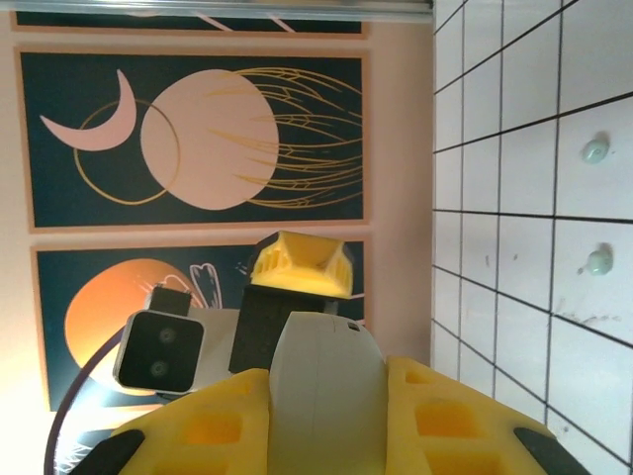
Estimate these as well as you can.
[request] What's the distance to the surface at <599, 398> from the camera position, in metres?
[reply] 0.345 m.
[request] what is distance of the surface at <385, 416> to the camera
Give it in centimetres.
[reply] 7.0 cm.
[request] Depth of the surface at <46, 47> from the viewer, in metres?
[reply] 0.684 m.
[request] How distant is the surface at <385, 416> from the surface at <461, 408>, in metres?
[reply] 0.013 m.
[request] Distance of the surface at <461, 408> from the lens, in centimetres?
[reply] 6.7 cm.
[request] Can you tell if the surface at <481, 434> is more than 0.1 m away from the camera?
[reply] No.
